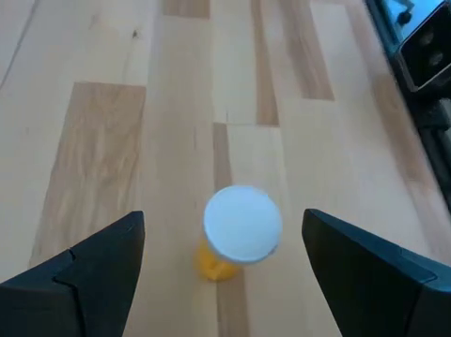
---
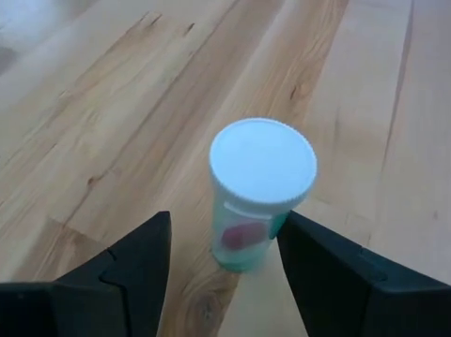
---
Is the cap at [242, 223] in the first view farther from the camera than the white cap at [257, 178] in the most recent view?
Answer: yes
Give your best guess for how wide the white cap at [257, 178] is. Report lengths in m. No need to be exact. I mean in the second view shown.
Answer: 0.03
